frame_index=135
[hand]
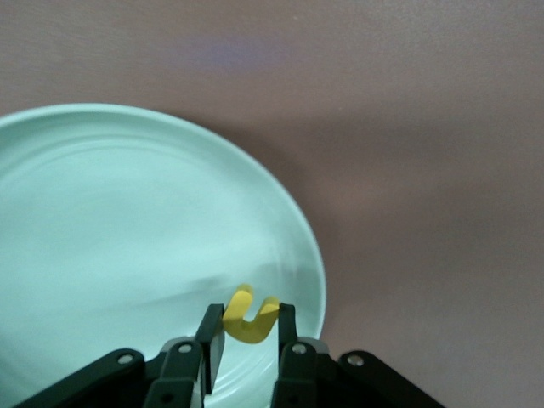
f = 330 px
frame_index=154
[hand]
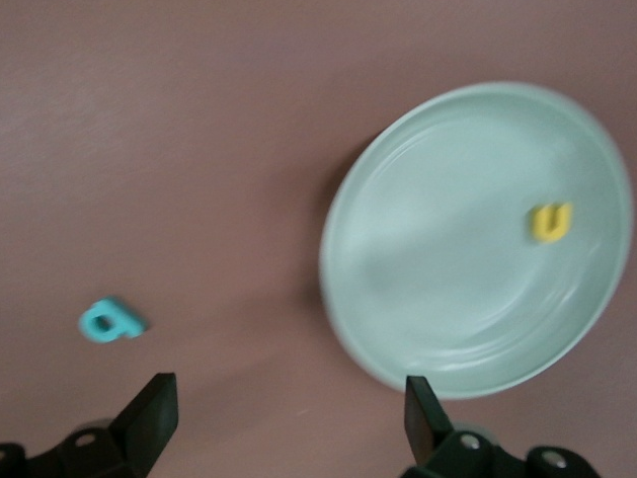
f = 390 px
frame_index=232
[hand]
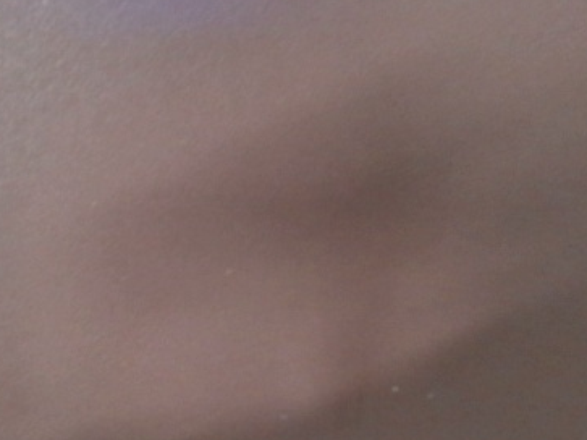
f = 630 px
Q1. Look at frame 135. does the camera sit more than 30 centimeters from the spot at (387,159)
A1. no

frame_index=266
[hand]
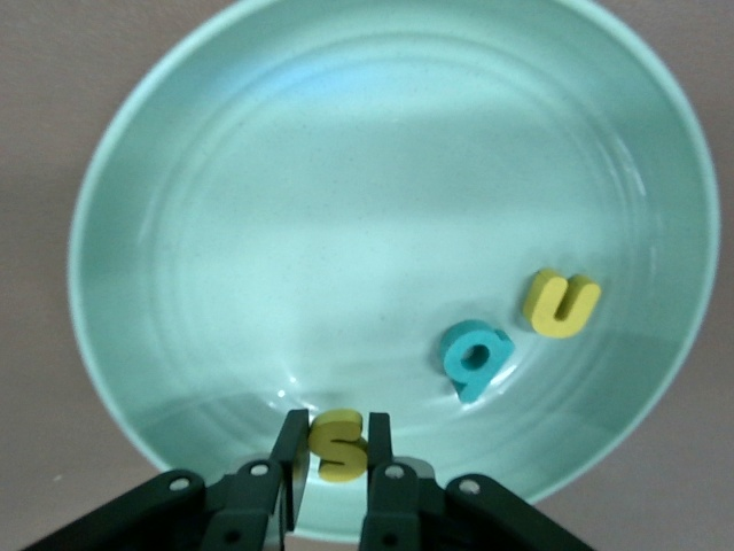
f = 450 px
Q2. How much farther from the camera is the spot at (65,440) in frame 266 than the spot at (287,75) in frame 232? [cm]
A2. 2.6

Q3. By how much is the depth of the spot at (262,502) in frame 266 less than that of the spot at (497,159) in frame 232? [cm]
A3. 5.1

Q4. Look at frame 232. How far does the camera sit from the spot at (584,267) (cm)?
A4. 16.3

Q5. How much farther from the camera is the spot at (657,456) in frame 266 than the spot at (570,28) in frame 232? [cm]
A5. 5.6

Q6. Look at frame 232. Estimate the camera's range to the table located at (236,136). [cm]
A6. 14.9

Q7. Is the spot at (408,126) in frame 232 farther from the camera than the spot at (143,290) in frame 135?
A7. no

